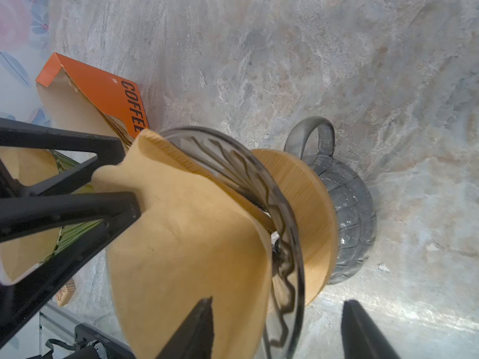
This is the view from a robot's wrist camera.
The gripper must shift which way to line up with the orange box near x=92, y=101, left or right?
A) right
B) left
B)
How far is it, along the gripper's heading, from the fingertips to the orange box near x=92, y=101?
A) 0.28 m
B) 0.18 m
A)
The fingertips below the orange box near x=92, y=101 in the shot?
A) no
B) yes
B)
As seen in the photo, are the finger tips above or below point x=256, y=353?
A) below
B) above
B)
